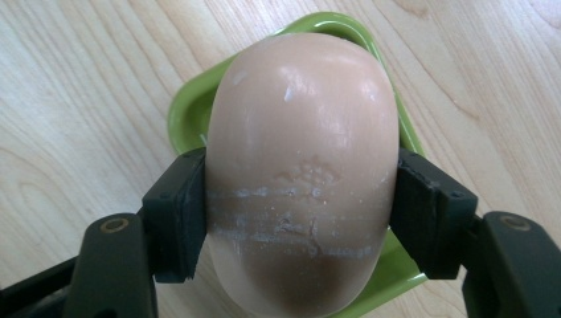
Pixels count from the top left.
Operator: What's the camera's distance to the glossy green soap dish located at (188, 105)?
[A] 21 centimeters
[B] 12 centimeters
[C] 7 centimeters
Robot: B
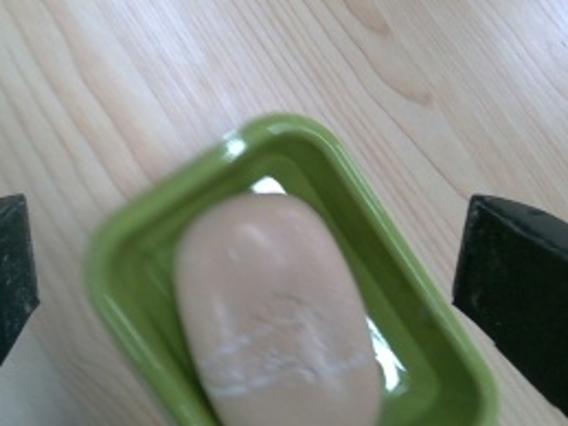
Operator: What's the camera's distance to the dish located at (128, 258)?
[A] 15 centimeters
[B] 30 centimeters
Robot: A
